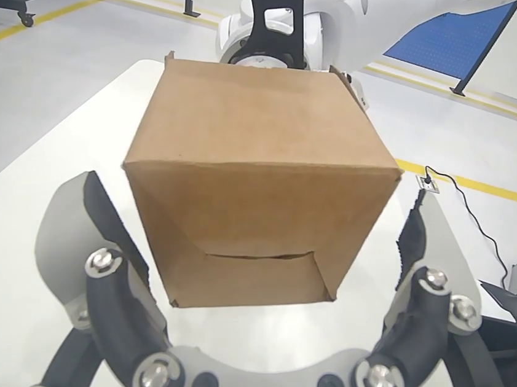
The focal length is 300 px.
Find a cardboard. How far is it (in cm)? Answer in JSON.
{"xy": [260, 179], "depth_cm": 8.9}
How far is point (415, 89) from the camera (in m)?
2.818
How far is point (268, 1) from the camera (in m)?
0.180
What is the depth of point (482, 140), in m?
2.341
